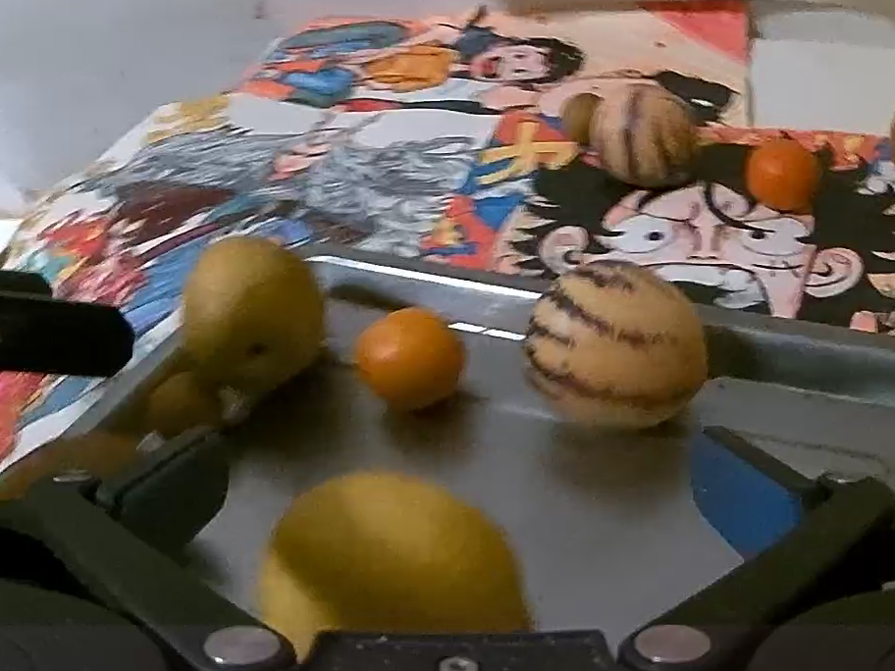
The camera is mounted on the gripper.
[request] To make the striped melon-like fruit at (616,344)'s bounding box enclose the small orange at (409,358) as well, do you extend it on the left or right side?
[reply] left
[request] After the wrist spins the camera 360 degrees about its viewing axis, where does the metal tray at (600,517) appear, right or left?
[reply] right
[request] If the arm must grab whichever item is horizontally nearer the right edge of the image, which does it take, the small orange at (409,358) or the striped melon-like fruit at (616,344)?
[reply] the striped melon-like fruit
